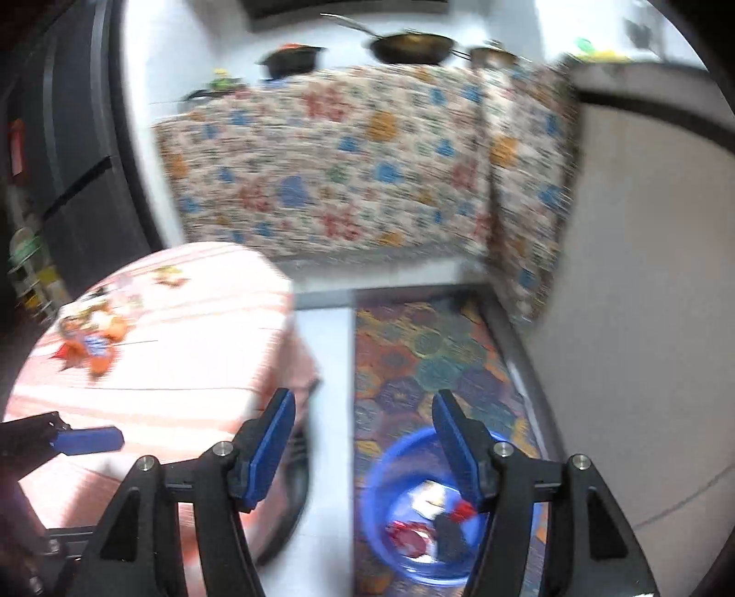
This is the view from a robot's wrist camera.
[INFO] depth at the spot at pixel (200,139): 59.3cm
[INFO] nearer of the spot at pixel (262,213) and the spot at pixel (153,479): the spot at pixel (153,479)
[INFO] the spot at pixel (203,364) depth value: 25.8cm
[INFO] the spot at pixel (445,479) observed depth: 47.4cm
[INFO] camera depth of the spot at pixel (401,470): 42.2cm
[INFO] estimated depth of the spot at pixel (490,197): 64.6cm
